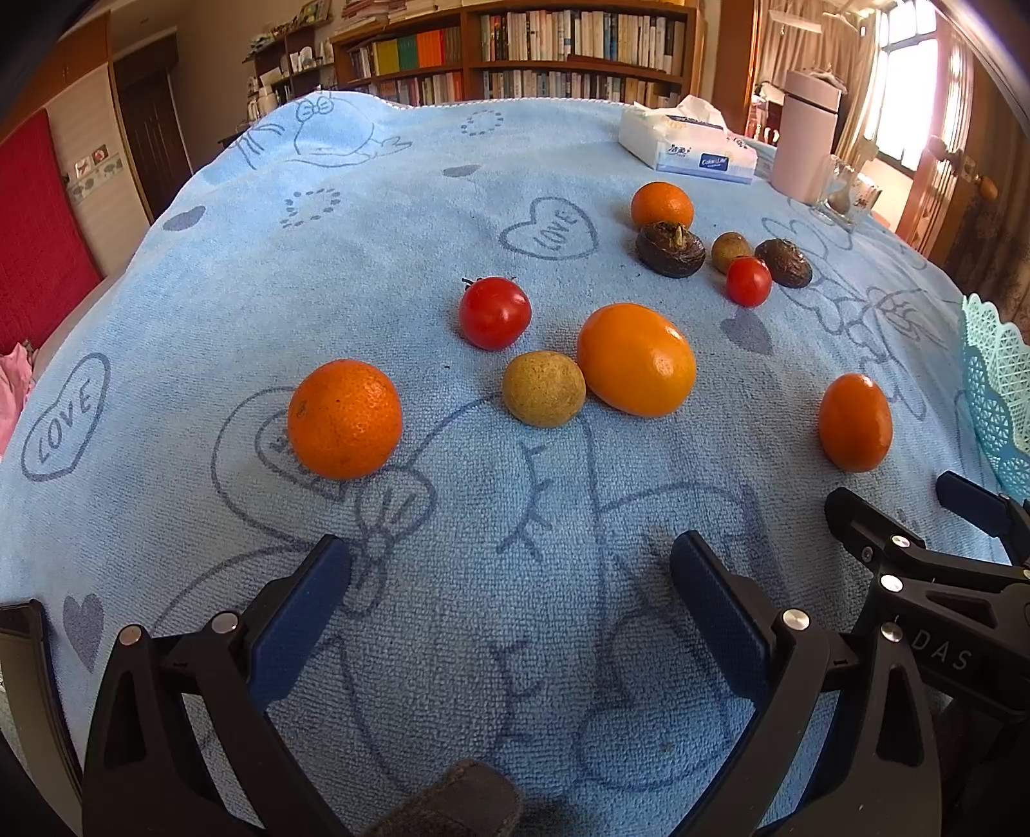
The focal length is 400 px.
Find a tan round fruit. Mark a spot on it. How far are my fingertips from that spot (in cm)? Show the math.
Where the fingertips would meet: at (510, 528), depth ~ 13.1 cm
Tan round fruit: at (545, 387), depth ~ 12.1 cm
Forward = object depth - fingertip depth = 12.1 - 13.1 = -1.0 cm
Right of the fingertips ~ 1.1 cm
Down from the fingertips ~ -4.6 cm
Distance = sqrt(forward**2 + right**2 + down**2) = sqrt((-1.0)**2 + 1.1**2 + (-4.6)**2) = 4.8 cm
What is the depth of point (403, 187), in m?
0.259
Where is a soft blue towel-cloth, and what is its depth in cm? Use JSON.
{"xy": [509, 623], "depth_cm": 9.7}
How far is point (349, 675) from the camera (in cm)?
8.6
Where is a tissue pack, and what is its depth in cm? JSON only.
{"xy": [688, 138], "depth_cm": 27.1}
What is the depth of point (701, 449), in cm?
13.1
